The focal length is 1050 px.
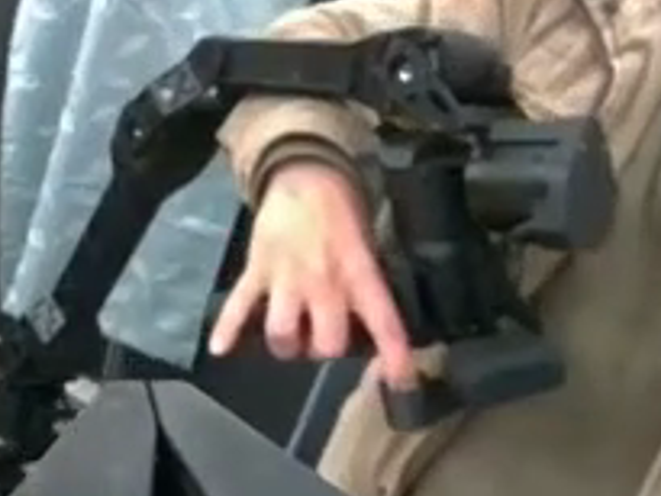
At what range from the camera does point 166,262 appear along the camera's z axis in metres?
2.54

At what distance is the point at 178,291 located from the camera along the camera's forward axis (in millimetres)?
2539

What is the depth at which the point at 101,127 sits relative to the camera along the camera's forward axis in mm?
2376

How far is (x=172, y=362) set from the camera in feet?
8.53

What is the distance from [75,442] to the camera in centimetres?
8.6

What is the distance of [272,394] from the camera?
2.41 metres

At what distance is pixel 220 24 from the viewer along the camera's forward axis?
227.9cm

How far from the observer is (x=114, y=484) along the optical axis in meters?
0.08
